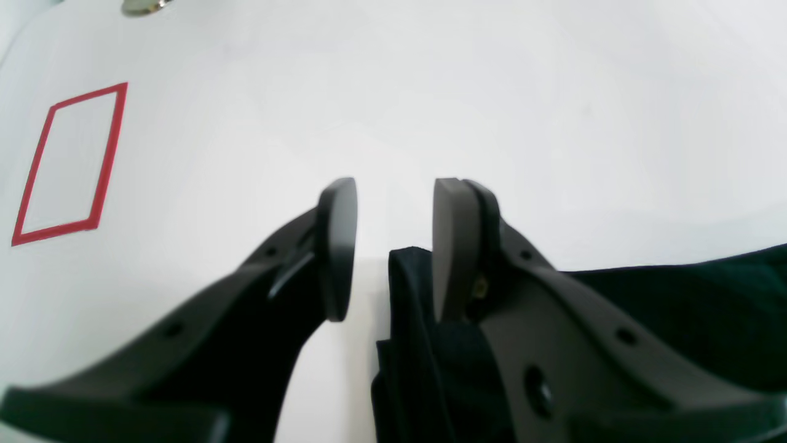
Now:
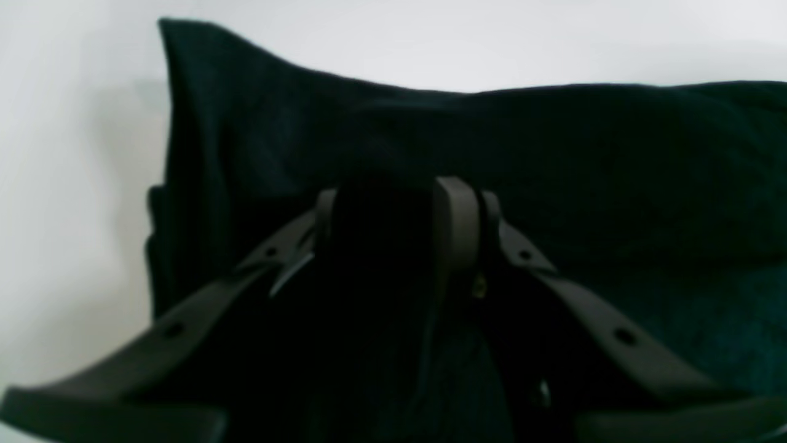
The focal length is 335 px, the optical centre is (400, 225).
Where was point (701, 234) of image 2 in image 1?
[778, 375]
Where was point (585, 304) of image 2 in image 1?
on the gripper
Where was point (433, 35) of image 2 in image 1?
[535, 219]
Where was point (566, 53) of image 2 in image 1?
[637, 226]
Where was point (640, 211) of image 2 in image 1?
[722, 357]
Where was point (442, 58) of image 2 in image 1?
[544, 236]
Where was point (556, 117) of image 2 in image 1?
[640, 284]
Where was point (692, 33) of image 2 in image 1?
[737, 203]
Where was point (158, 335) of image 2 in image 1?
on the gripper
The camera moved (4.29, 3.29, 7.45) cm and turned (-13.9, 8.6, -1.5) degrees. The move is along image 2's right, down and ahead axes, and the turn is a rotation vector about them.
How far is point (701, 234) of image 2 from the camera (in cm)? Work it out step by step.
Match in image 1: (778, 375)
Lens distortion: too large to triangulate
Depth ≈ 13.5 cm
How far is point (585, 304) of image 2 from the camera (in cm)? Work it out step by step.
Match in image 1: it moves with the camera, so can't triangulate
Depth ≈ 6.9 cm
